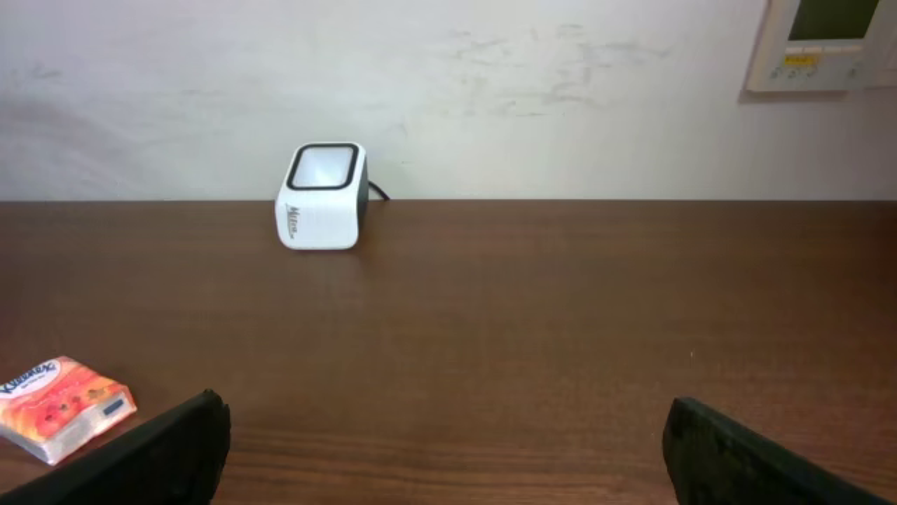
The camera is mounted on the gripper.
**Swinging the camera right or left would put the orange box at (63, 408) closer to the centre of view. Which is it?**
left

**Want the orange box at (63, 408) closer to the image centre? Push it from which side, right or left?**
left

